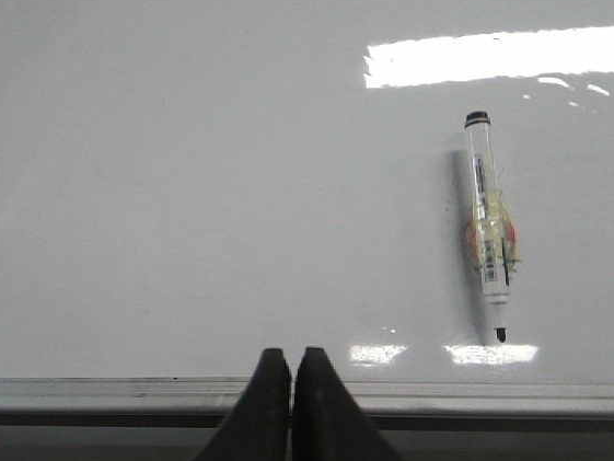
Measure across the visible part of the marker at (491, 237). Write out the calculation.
Real size ≈ 12.7 cm
Edges: (489, 117), (493, 328)
Size in the image = √((493 − 489)² + (328 − 117)²) = 211 px
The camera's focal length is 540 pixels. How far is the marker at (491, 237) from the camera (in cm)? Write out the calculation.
Depth = focal length × real size ÷ size in the image = 540 × 12.7 ÷ 211 = 32.5 cm
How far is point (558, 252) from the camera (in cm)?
33.4
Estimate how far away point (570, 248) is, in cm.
33.4
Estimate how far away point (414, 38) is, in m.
0.388
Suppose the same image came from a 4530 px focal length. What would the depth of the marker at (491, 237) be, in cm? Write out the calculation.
Depth = focal length × real size ÷ size in the image = 4530 × 12.7 ÷ 211 = 272.7 cm
